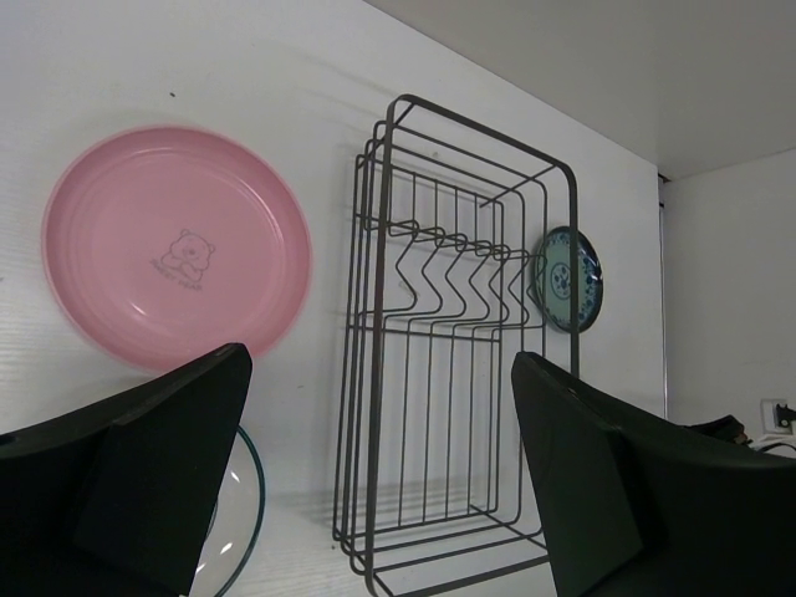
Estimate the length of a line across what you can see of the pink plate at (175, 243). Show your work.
True span: about 19.5 cm
Edges: (46, 267), (305, 223)
Apparent span = sqrt((305 - 46)^2 + (267 - 223)^2) = 263 px
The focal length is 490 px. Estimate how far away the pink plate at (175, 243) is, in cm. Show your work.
Depth = focal length * true span / apparent span = 490 * 19.5 / 263 = 36.3 cm
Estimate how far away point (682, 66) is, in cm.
60.4
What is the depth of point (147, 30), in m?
0.40
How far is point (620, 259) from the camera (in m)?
0.79
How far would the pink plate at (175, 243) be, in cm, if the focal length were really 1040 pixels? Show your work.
Depth = focal length * true span / apparent span = 1040 * 19.5 / 263 = 77.1 cm
